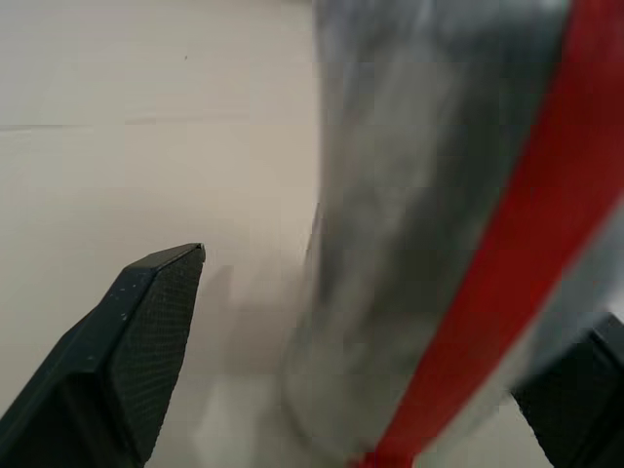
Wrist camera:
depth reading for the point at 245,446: 9.7 cm
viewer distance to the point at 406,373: 6.5 cm
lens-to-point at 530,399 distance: 7.6 cm
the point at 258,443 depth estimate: 9.6 cm
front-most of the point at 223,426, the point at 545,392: the point at 545,392
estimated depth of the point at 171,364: 7.6 cm
